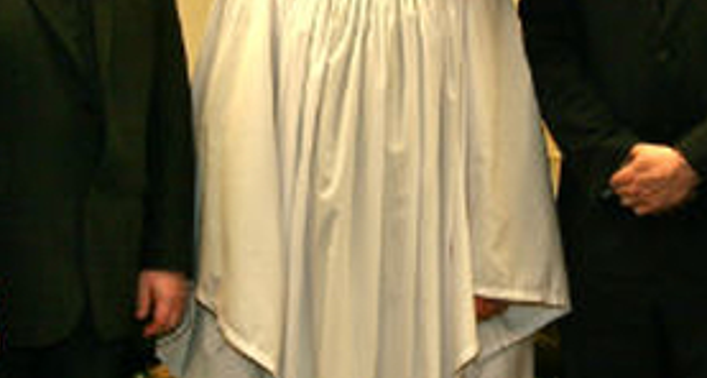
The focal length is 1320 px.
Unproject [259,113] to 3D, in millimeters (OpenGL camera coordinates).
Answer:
(-173, 138, -2412)

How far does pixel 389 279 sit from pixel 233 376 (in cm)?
35

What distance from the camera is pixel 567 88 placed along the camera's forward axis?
2.39 meters

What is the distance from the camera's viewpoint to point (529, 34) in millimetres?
2502

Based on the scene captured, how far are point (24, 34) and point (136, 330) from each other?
54cm

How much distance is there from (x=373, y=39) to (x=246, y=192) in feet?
1.20

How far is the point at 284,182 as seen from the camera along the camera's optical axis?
2447 mm

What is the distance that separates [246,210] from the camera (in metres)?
2.41

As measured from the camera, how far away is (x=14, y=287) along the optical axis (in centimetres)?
210

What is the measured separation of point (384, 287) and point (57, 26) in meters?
0.78

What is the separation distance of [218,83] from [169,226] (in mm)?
333

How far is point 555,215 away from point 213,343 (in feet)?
2.26

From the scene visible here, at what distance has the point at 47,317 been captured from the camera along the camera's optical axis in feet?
6.90

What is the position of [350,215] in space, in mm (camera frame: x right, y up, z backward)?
(-5, -49, -2433)

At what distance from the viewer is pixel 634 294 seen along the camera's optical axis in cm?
232

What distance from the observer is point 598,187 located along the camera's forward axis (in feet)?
7.61

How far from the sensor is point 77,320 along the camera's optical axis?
6.98ft

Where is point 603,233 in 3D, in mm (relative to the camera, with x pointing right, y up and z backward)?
(440, -78, -2349)
